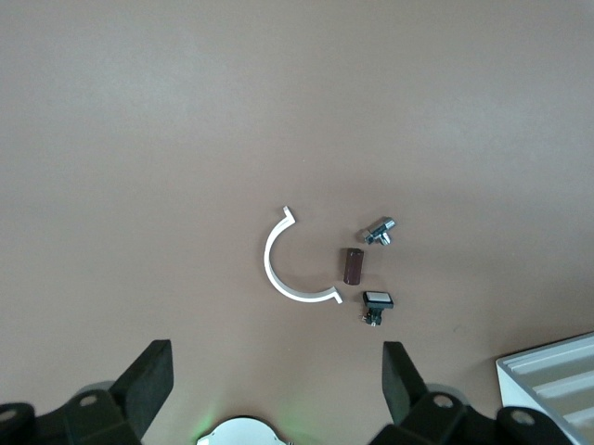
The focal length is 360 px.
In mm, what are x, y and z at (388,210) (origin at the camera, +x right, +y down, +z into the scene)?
(156, -27, 633)

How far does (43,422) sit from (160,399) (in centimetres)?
4.1

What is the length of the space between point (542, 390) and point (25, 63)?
3.310ft

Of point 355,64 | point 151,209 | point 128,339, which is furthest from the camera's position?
point 128,339

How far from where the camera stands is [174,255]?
0.636 m

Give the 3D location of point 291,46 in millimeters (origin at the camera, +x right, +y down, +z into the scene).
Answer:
(-13, -282, 561)

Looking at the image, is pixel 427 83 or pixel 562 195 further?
pixel 562 195

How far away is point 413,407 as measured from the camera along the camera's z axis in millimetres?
112

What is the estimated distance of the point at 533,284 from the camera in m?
0.684

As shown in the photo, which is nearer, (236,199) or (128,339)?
(236,199)

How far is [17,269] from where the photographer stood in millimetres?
630

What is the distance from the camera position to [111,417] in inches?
3.79

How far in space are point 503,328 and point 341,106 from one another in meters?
0.534

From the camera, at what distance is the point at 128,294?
2.136 feet

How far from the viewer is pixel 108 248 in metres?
0.628

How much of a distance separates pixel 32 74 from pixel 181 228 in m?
0.326

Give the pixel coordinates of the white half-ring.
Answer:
(269, 270)

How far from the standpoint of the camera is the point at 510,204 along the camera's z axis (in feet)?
2.103
